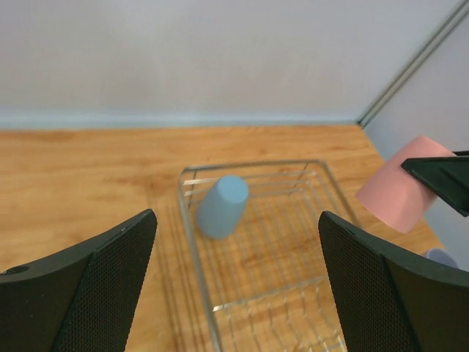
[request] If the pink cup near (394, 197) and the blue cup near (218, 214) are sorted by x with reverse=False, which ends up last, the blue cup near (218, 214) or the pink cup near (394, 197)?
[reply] the pink cup
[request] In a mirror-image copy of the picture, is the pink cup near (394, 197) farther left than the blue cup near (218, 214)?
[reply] yes
